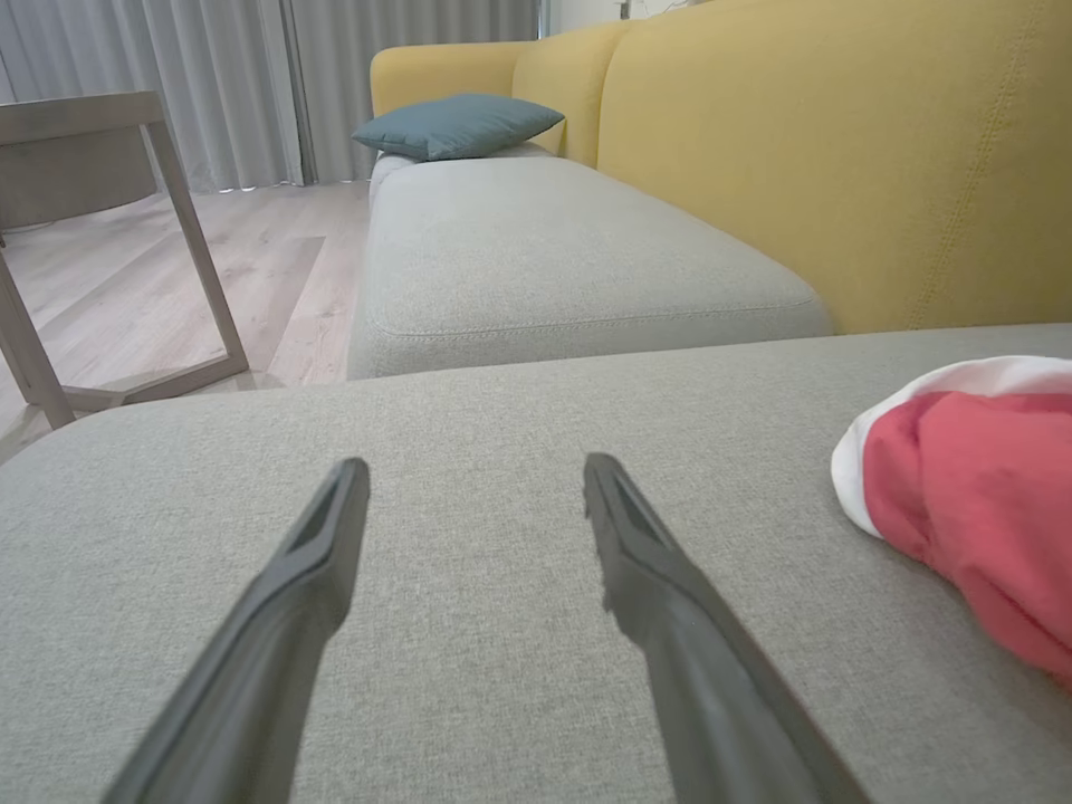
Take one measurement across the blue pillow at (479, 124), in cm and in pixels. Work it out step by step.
Physical size ≈ 65.3 cm
Endpoints: (353, 134), (562, 118)
Apparent size = √((562 − 353)² + (134 − 118)²) = 210 px
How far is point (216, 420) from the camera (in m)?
0.374
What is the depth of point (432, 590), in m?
0.231
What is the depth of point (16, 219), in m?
0.748
